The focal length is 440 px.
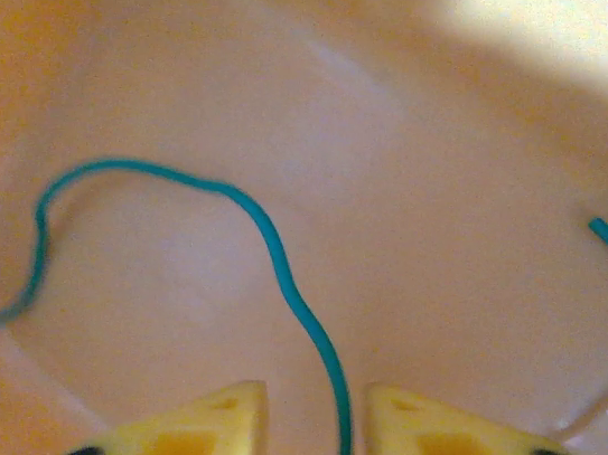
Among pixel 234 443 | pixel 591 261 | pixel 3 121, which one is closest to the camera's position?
pixel 234 443

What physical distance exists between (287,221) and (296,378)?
42 millimetres

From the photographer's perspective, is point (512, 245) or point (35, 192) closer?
point (512, 245)

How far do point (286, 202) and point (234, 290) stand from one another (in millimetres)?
28

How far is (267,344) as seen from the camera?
0.119 meters

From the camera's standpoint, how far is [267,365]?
0.390ft

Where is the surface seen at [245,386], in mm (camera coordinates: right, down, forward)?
(-12, 31, 86)

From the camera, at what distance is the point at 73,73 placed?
0.419ft

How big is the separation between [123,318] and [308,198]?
0.065m

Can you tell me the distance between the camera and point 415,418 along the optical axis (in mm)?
72

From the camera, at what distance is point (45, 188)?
132 millimetres

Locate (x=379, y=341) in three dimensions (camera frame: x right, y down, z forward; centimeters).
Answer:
(1.9, 2.9, 11.2)

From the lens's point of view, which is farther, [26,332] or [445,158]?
[26,332]

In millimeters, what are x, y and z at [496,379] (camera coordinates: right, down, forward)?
(47, 37, 106)

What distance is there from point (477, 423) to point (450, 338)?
38 mm

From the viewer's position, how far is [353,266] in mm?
112

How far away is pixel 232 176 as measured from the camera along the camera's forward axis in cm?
11.8

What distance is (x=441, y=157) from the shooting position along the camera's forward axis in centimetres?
10.6

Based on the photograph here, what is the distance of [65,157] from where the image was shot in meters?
0.130

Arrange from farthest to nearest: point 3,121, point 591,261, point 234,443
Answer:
1. point 3,121
2. point 591,261
3. point 234,443

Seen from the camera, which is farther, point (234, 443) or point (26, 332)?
point (26, 332)

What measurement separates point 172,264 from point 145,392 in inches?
1.57
